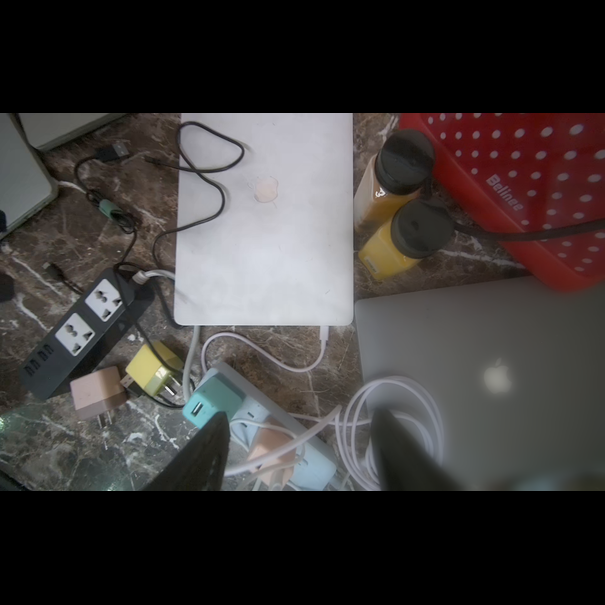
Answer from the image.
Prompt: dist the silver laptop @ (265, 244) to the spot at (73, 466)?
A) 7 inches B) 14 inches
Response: B) 14 inches

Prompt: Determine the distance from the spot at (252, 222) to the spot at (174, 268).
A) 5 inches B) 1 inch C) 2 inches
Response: A) 5 inches

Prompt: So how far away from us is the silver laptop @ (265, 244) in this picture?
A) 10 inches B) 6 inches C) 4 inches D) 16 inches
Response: A) 10 inches

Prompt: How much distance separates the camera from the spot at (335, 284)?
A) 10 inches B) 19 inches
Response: A) 10 inches

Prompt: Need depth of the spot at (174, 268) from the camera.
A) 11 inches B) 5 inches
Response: A) 11 inches

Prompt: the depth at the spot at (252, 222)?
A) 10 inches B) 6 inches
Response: A) 10 inches

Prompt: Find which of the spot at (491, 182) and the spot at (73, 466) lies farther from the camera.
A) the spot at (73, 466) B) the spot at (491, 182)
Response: A) the spot at (73, 466)

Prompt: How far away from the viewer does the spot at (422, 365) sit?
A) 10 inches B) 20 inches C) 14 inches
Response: A) 10 inches

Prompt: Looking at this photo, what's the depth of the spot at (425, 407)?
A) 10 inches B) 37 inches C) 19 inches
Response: A) 10 inches

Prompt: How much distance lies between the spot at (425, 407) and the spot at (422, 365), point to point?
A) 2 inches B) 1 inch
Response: A) 2 inches

